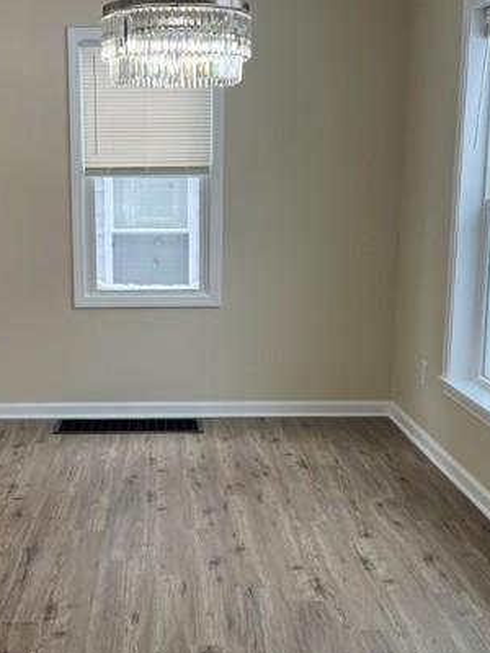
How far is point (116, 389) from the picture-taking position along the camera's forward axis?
512 cm

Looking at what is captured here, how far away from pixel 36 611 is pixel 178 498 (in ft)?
3.76

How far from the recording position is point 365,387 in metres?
5.26

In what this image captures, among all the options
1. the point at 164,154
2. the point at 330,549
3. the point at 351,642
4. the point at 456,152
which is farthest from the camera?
the point at 164,154

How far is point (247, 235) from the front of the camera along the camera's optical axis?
198 inches

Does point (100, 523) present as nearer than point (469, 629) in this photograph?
No

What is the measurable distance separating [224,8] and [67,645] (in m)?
2.18

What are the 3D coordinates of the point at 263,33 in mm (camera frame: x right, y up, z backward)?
(98, 1652, -4883)

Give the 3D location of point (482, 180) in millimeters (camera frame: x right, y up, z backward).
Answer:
(1092, 673, -4072)

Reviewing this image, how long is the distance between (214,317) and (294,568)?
218 centimetres

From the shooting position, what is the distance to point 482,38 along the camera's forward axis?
396 centimetres

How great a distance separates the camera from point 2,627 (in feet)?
8.75

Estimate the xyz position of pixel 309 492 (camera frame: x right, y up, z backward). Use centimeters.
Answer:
(30, -78, -398)

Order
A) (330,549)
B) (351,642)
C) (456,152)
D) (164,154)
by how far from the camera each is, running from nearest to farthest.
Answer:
1. (351,642)
2. (330,549)
3. (456,152)
4. (164,154)

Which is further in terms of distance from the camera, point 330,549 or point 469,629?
point 330,549

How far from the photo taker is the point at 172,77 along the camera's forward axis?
3118 millimetres

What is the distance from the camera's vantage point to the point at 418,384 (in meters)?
4.74

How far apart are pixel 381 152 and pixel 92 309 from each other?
192 centimetres

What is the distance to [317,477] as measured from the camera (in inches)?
164

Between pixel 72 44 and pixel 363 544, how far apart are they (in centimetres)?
315

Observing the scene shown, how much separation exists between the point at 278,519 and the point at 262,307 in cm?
175

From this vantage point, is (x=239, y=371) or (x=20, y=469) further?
(x=239, y=371)

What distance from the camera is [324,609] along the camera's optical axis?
2.88m
